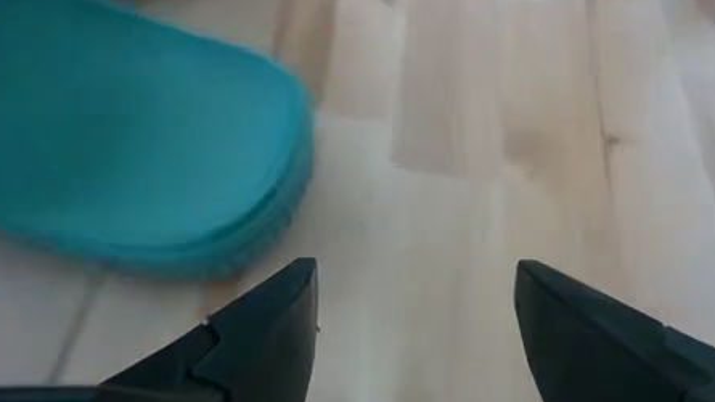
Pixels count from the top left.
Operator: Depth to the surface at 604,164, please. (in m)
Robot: Estimated at 0.208 metres.
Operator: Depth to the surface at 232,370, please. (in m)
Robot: Estimated at 0.062 metres.
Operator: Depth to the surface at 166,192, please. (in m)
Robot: Estimated at 0.149 metres.
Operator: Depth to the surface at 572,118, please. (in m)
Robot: Estimated at 0.218 metres.
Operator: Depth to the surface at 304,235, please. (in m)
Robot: Estimated at 0.178 metres.
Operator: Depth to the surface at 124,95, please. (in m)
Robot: Estimated at 0.166 metres.
